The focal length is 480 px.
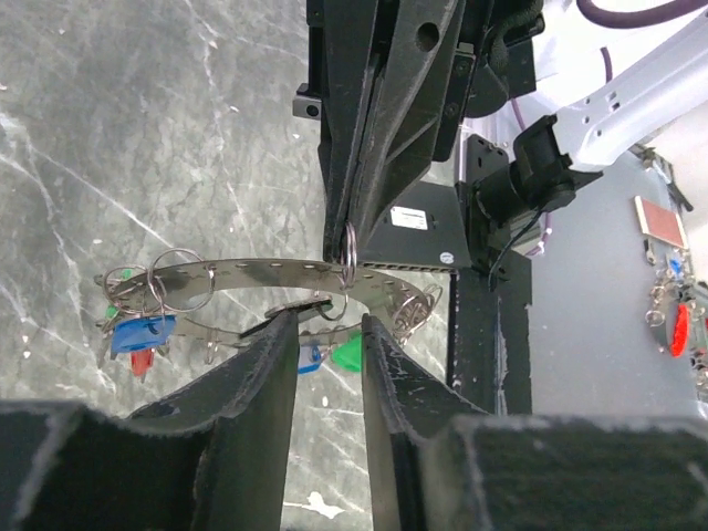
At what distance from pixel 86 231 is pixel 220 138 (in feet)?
0.494

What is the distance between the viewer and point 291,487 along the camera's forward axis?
0.378 meters

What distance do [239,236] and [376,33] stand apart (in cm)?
28.8

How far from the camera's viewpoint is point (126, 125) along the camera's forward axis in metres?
0.404

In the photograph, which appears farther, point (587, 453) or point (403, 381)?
point (403, 381)

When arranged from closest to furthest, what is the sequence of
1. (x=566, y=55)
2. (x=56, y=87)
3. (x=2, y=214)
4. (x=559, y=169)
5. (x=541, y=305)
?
(x=566, y=55), (x=2, y=214), (x=56, y=87), (x=559, y=169), (x=541, y=305)

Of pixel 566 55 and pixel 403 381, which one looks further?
pixel 566 55

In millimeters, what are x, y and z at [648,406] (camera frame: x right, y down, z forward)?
(416, 199, 670)

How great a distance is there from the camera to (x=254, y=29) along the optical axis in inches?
20.30

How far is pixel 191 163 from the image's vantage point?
42.5cm

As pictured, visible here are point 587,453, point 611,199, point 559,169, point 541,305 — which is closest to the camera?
point 587,453

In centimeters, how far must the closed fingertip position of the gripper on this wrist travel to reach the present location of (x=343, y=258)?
2.7

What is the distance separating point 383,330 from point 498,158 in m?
0.575

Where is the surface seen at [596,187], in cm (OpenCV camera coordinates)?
(40.4, -13.0, 79.5)

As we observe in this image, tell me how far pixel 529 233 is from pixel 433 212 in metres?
0.182

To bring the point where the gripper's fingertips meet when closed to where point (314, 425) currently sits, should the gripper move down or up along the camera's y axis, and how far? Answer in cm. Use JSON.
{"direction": "down", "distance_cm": 11.8}

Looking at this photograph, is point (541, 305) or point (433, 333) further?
point (541, 305)

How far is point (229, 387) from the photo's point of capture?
8.8 cm

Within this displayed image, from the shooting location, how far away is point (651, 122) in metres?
0.421

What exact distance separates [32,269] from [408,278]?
1.105 feet

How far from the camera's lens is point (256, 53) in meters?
0.505

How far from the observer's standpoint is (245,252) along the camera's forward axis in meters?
0.424

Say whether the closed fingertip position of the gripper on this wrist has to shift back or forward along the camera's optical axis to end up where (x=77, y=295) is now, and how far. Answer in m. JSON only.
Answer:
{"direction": "forward", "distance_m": 0.194}

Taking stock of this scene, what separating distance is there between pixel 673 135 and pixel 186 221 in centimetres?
113.2

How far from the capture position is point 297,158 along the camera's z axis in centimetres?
48.8

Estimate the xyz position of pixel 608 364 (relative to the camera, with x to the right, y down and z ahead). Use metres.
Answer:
(0.349, 0.136, 0.653)

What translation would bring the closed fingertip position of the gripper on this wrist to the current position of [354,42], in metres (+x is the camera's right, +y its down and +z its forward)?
(0.008, -0.095, 0.014)
